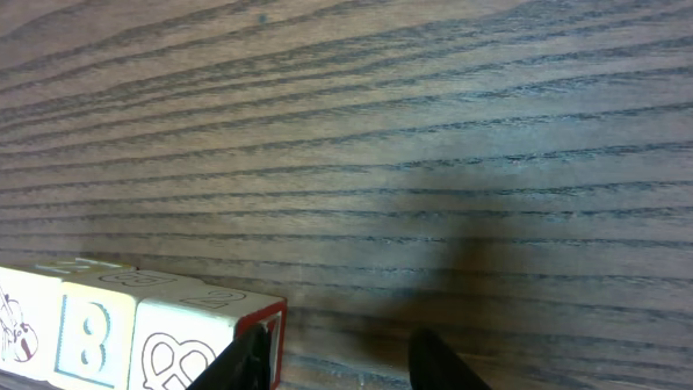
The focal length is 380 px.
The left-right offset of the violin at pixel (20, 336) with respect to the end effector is 10 centimetres left.
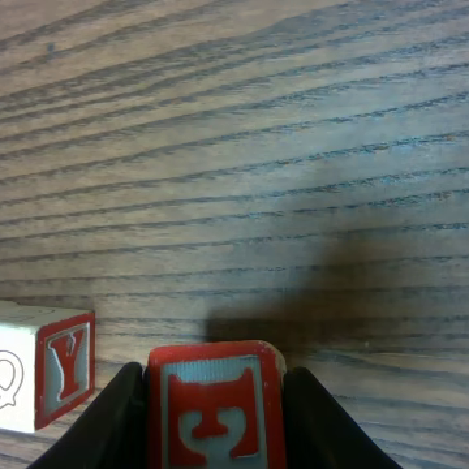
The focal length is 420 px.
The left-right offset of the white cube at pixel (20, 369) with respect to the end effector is 6 centimetres left.
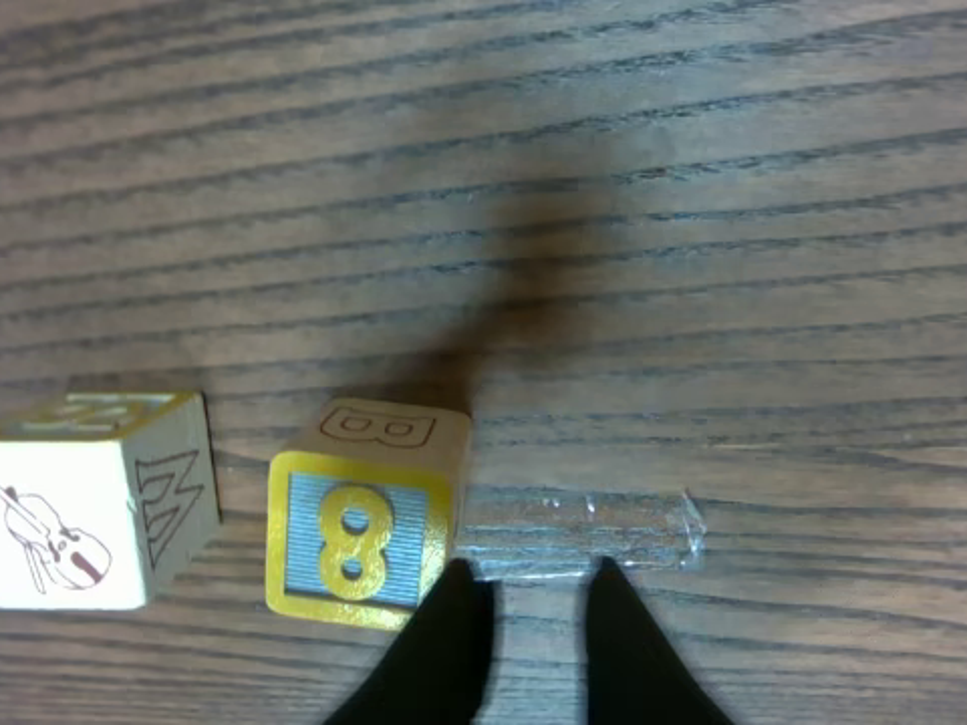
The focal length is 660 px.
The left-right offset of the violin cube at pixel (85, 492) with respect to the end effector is 7 centimetres left.
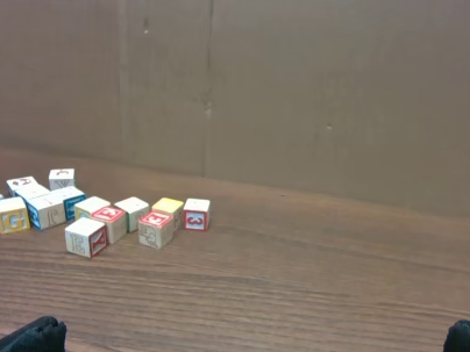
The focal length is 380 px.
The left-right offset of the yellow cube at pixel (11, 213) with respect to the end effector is 29 centimetres left.
